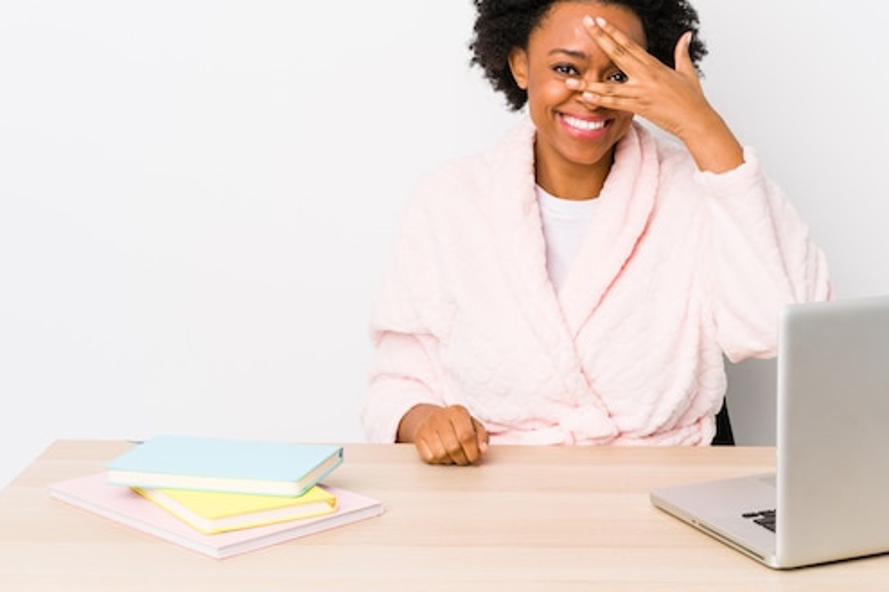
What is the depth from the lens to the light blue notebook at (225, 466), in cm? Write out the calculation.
Edge pixels: (113, 460), (332, 472)
Real span parallel to the image plane ≈ 25.0 cm
Span in pixels = √((332 − 113)² + (472 − 460)²) = 219 px
Focal length ≈ 1450 px
Distance from the camera = focal length × real span ÷ span in pixels = 1450 × 25.0 ÷ 219 = 165.5 cm
